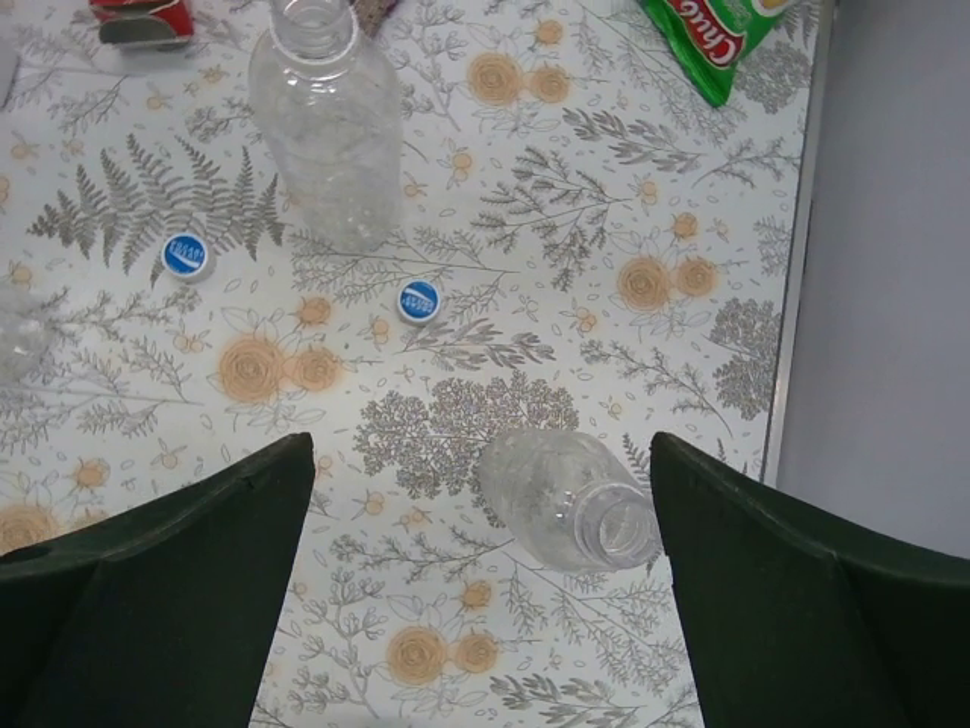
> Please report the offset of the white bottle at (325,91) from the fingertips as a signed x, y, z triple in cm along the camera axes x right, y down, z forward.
-6.2, -12.9, 8.3
